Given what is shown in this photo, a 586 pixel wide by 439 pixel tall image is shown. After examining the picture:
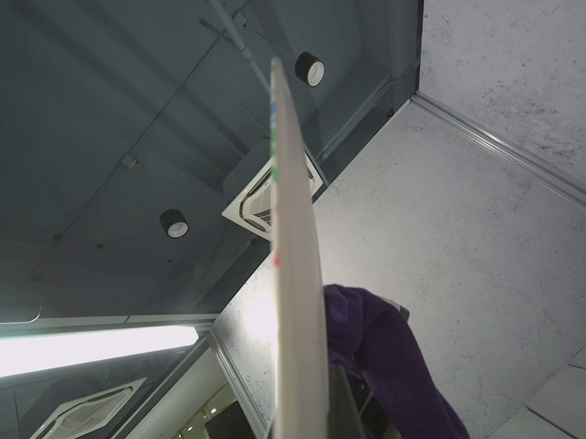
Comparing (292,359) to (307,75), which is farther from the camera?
(307,75)

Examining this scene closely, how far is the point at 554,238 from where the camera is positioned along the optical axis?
52.6cm

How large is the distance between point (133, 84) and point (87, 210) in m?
0.835

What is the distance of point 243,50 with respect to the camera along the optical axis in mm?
1352

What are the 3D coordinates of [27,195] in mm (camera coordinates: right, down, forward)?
(-1498, -126, 1484)

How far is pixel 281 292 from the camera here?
0.195ft

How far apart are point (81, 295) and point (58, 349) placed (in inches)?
80.63

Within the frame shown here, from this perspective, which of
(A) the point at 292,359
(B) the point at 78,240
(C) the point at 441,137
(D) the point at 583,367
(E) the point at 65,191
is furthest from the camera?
(B) the point at 78,240

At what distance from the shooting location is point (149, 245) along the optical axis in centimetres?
215.1

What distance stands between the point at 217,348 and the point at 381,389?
2.289ft

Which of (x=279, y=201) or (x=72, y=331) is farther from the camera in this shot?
(x=72, y=331)

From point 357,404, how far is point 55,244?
223.9 cm

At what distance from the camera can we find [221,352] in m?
0.749

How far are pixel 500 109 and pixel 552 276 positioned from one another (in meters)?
0.367

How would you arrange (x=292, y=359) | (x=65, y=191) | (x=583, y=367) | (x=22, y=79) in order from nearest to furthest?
(x=292, y=359)
(x=583, y=367)
(x=22, y=79)
(x=65, y=191)

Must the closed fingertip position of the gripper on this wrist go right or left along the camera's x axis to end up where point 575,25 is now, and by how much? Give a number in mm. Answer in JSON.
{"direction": "right", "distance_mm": 428}

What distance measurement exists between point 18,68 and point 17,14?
0.200 m

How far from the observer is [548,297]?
50.3cm

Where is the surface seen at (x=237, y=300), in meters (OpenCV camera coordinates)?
(-0.176, 0.242, 0.783)

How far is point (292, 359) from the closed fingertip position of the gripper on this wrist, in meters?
0.046

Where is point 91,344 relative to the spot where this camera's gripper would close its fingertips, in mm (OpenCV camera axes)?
(-409, 179, 411)

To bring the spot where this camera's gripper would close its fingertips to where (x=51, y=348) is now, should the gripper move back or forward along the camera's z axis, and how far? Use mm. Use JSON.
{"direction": "forward", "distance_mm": 357}

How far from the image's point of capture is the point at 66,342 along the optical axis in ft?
1.557

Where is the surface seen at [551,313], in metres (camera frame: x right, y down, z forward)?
(0.564, 0.190, 0.495)

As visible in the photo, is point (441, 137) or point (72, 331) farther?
point (441, 137)

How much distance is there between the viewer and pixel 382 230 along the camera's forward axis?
0.662 metres

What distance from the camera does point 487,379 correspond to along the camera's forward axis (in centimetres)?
50.5
